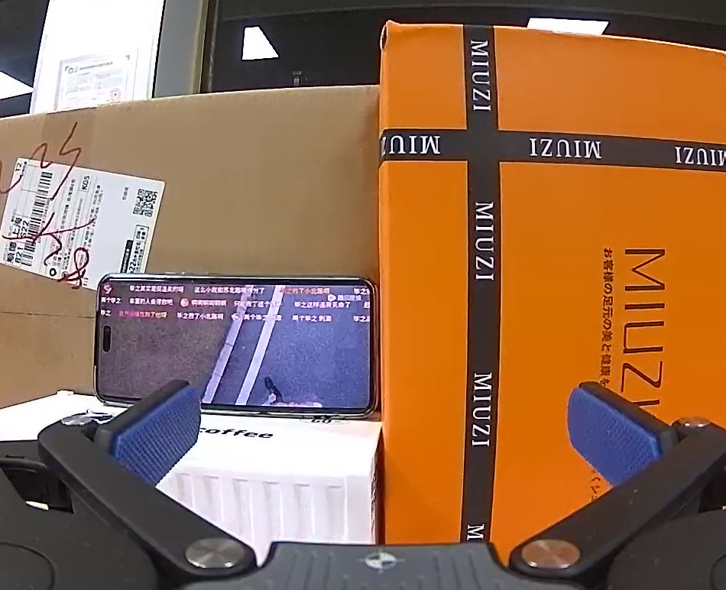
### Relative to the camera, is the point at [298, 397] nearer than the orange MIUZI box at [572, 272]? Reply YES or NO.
NO

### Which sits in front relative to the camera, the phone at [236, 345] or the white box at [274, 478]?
white box

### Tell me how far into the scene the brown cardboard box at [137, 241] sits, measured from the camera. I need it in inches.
13.7

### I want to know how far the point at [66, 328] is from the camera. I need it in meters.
0.352

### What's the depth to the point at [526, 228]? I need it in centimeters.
26.3

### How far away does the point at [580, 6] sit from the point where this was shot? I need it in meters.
3.080

